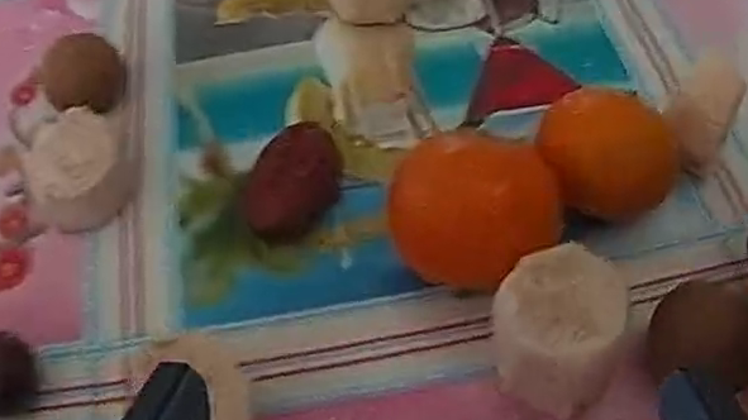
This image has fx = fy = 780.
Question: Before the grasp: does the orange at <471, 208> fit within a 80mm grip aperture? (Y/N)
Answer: Y

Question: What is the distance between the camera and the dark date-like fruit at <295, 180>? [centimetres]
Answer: That's 16.7cm.

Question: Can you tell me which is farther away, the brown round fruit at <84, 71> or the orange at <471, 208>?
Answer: The brown round fruit is further away.

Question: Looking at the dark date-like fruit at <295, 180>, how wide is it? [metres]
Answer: 0.028m wide.

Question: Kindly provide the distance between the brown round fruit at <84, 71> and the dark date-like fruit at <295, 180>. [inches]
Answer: Close to 2.6in.

